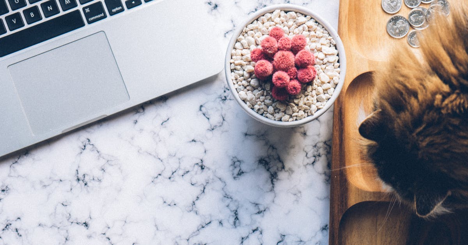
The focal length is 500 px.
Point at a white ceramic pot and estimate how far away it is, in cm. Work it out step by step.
Pixel: (330, 33)
Edge pixels: (272, 125), (302, 7)
Span in the image = √((302 − 272)² + (125 − 7)²) = 122 px
Actual span ≈ 11.7 cm
Distance = focal length × actual span / span in the image = 500 × 11.7 / 122 = 48.0 cm
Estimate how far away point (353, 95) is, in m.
0.52
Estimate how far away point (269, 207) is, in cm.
55.2
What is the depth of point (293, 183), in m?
0.55
